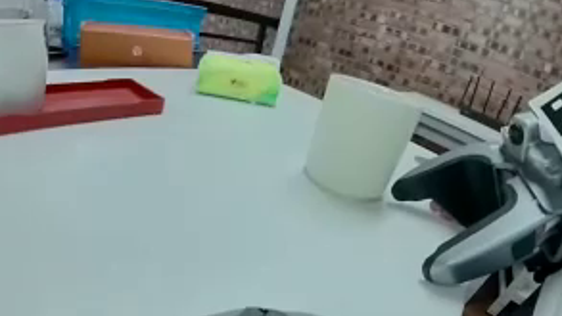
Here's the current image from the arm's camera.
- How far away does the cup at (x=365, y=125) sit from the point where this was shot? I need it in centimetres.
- 22.9 cm
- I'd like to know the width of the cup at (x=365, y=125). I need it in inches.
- 3.2 in
